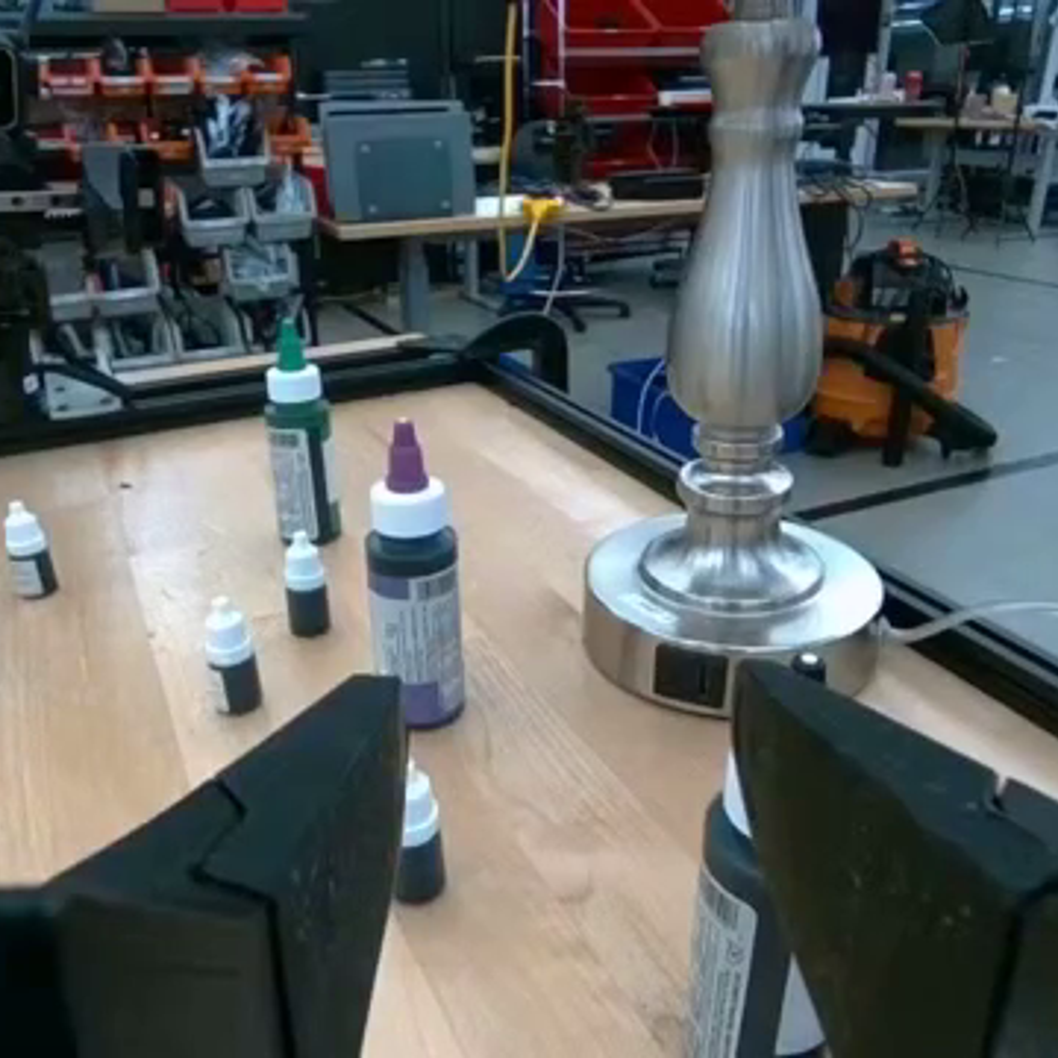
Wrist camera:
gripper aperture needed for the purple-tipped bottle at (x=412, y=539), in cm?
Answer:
About 3.1 cm
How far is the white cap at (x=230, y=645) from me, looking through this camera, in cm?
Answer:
About 37.1 cm
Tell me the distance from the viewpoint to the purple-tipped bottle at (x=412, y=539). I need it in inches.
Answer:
About 13.4 in
